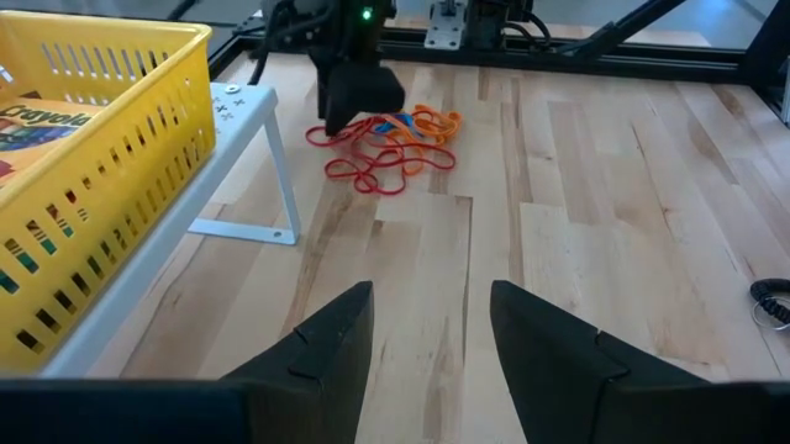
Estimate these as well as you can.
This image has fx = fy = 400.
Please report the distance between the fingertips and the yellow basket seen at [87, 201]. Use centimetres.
11.5 cm.
